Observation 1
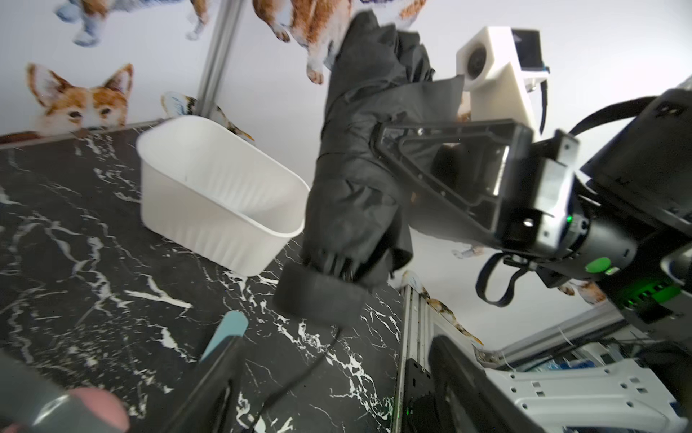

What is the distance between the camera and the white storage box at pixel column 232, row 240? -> 35 centimeters
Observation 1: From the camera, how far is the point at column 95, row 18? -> 36 centimeters
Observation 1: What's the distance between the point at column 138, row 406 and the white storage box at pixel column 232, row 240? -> 19 centimeters
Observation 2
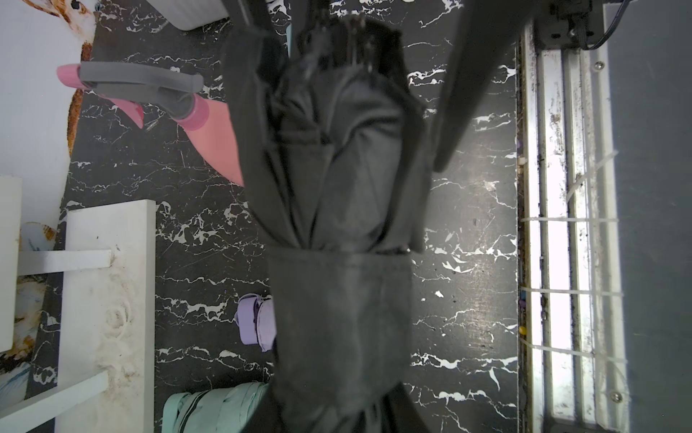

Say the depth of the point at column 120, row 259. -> 36 centimeters
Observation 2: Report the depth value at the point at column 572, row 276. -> 27 centimeters
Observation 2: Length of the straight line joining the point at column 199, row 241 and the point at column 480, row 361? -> 39 centimeters
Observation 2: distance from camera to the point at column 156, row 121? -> 39 centimeters
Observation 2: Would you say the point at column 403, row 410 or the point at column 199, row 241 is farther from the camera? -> the point at column 199, row 241
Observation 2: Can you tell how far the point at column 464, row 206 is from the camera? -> 30 centimeters
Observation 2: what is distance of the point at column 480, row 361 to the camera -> 28 centimeters
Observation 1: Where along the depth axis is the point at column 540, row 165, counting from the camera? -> 11 centimeters
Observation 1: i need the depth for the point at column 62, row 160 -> 37 centimeters
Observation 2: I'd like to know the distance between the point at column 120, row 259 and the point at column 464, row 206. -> 49 centimeters
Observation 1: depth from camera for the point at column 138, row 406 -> 26 centimeters
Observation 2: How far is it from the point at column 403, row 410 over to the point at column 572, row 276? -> 33 centimeters
